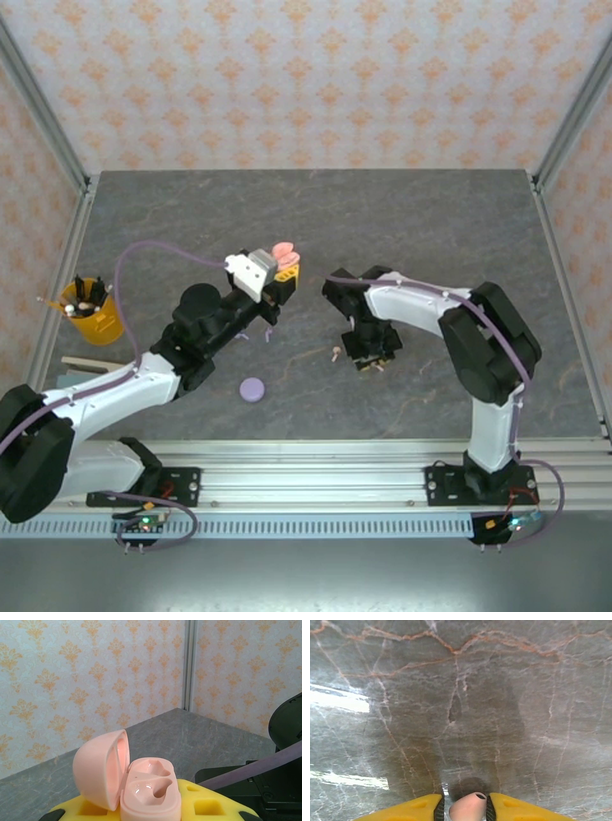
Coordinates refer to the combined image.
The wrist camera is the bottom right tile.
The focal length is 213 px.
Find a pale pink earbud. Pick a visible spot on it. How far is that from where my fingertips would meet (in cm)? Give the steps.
Where the fingertips would meet: at (465, 802), depth ≈ 9.3 cm
Pale pink earbud: at (469, 814), depth ≈ 8.6 cm
Forward = object depth - fingertip depth = 8.6 - 9.3 = -0.7 cm
Right of the fingertips ≈ 0.2 cm
Down from the fingertips ≈ 0.2 cm
Total distance = √(forward² + right² + down²) = √((-0.7)² + 0.2² + 0.2²) = 0.8 cm
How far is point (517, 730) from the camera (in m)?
0.075
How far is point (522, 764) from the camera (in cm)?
8.5
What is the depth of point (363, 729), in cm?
6.9
